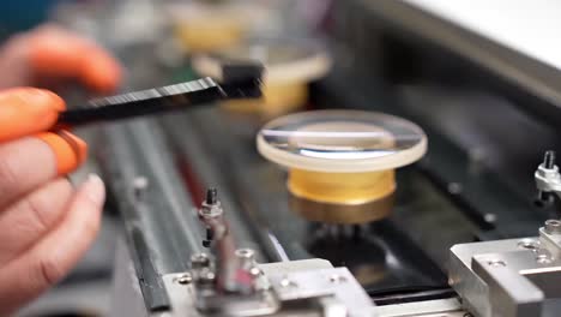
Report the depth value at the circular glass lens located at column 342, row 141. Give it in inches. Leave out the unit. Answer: 18
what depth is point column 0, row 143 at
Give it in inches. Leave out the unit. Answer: 17
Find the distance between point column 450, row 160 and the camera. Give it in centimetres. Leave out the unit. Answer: 54
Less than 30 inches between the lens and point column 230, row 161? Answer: Yes
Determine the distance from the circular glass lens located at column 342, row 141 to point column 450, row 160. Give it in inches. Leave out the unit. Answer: 3
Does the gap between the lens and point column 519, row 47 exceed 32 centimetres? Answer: Yes
